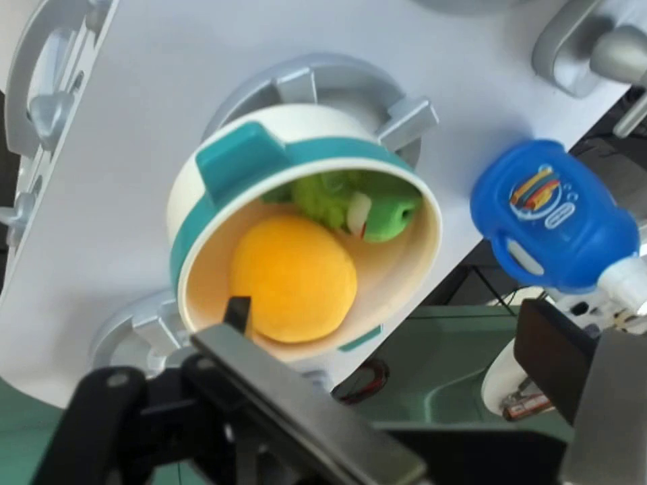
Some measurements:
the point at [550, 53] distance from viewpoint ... 28 cm.
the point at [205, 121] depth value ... 24 cm.
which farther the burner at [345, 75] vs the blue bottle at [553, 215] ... The blue bottle.
